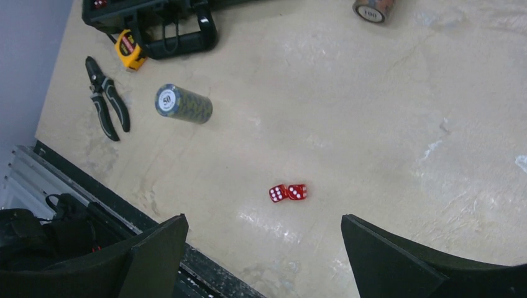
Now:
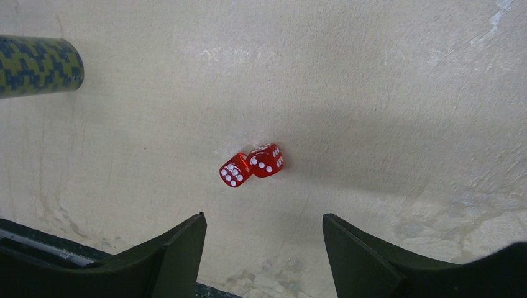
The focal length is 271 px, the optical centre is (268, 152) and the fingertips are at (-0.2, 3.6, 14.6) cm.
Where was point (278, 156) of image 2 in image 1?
[305, 191]
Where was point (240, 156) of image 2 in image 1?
[283, 185]
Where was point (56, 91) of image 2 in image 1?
[190, 121]
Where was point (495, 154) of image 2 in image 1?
[422, 222]
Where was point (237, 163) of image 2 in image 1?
[281, 188]
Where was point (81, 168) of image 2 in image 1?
[180, 168]
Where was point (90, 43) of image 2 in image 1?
[221, 104]
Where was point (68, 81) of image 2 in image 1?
[202, 118]
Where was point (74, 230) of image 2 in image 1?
[152, 208]
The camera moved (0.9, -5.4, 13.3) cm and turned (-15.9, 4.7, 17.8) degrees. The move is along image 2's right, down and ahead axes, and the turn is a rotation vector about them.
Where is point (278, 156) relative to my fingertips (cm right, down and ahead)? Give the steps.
Same point in image 1: (305, 191)
Lens distortion: small
Without the rotation = (305, 191) rotated by (15.9, -4.7, -17.8) degrees = (281, 107)
Shift in y = 107 - 156 = -49 px
Pixels from centre = 107 - 152 = -45 px
Depth = (focal length · move down - pixels from centre · move ahead) / shift = (271 · (-5.4) - (-45) · 13.3) / (-49) = (-1463.4 - (-598.5)) / (-49) = -864.9 / (-49) = 17.7 cm
Right of the camera = (x - centre x) · depth / focal length = (278 - 268) · 17.7 / 271 = 0.7 cm
Down from the camera = (y - centre y) · depth / focal length = (156 - 152) · 17.7 / 271 = 0.3 cm
Offset = (right, down, depth) - fingertips = (0.7, 0.3, 17.7) - (-0.2, 3.6, 14.6) = (0.9, -3.3, 3.1) cm
Between the fingers? no
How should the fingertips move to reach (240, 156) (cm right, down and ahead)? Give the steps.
Same point in image 1: (283, 185)
Lens distortion: small
Without the rotation = (283, 185) rotated by (15.9, -4.7, -17.8) degrees = (259, 108)
Shift in y = 108 - 156 = -48 px
Pixels from centre = 108 - 152 = -44 px
Depth = (focal length · move down - pixels from centre · move ahead) / shift = (271 · (-5.4) - (-44) · 13.3) / (-48) = (-1463.4 - (-585.2)) / (-48) = -878.2 / (-48) = 18.3 cm
Right of the camera = (x - centre x) · depth / focal length = (240 - 268) · 18.3 / 271 = -1.9 cm
Down from the camera = (y - centre y) · depth / focal length = (156 - 152) · 18.3 / 271 = 0.3 cm
Offset = (right, down, depth) - fingertips = (-1.9, 0.3, 18.3) - (-0.2, 3.6, 14.6) = (-1.7, -3.3, 3.7) cm
Between the fingers? no
